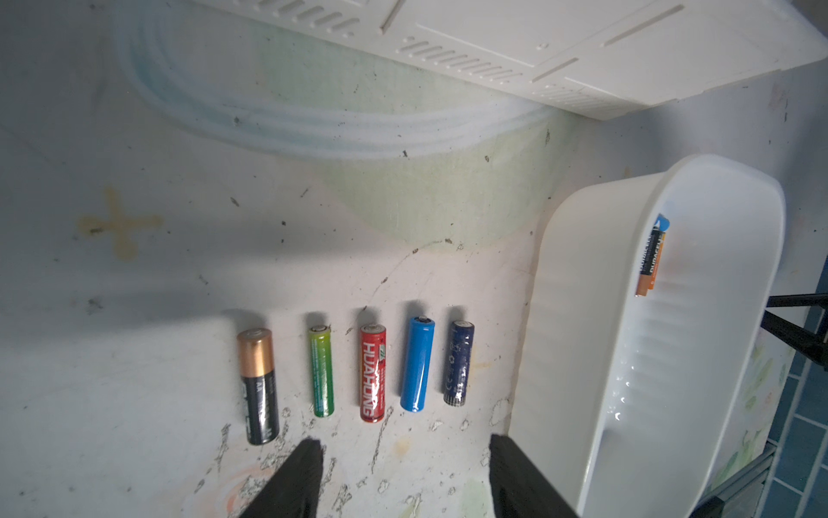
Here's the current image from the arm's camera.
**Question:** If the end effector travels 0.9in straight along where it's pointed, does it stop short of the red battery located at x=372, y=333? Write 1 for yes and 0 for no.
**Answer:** 1

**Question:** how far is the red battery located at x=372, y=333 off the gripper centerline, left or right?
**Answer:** Left 1.7cm

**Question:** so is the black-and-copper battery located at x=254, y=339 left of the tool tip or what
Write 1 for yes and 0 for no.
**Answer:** 1

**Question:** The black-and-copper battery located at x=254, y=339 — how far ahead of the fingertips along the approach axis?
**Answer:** 3.6cm

